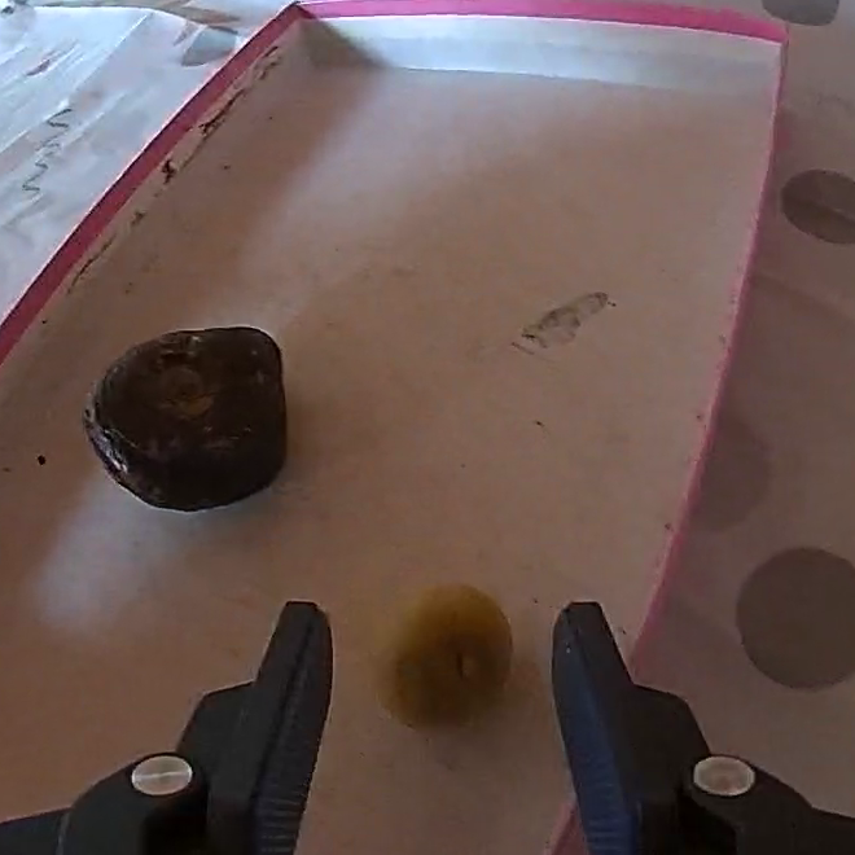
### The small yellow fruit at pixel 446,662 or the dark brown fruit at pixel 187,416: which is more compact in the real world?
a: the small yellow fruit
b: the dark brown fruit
a

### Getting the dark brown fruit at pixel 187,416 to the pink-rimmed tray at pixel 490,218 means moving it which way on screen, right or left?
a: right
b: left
a

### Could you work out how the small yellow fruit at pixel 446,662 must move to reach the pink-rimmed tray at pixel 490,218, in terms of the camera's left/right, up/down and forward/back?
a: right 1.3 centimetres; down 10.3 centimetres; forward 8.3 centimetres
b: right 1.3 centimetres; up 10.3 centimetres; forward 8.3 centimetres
b

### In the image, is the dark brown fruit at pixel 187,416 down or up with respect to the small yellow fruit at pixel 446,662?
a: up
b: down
a

